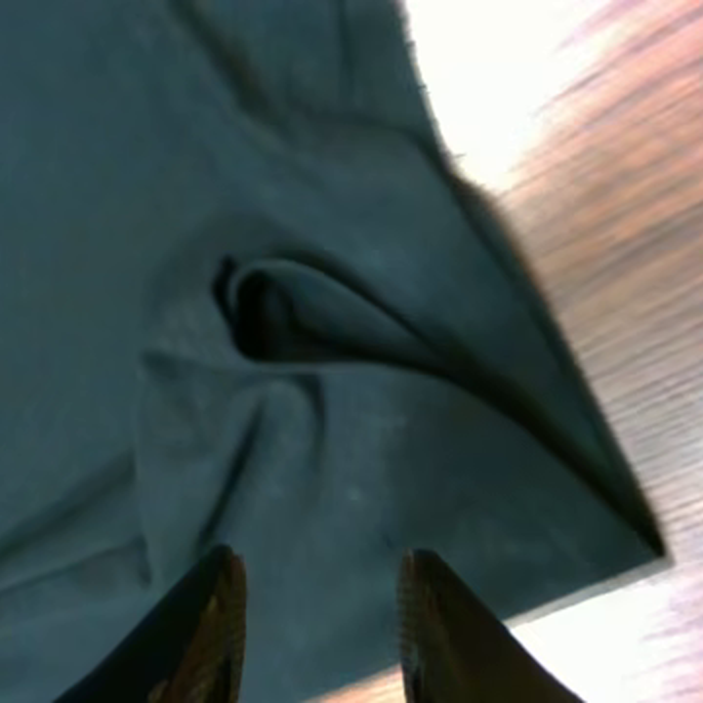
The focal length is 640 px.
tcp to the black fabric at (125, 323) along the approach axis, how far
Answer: 4.7 in.
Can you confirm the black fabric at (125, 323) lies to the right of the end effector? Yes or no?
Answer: No.
